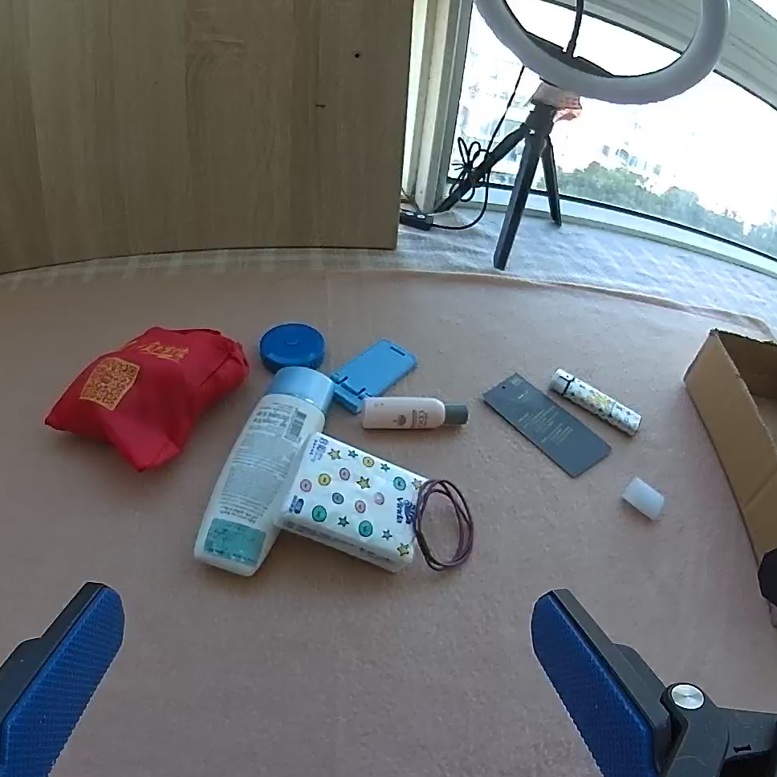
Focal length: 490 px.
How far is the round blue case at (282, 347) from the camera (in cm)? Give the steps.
Real size ≈ 5.0 cm
Opposite edges: (258, 350), (324, 343)
Size in the image = √((324 − 258)² + (350 − 343)²) = 66 px
Distance from the camera = focal length × real size ÷ size in the image = 490 × 5.0 ÷ 66 = 37.1 cm
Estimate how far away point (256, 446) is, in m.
0.287
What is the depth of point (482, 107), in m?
0.487
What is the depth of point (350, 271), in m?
0.457
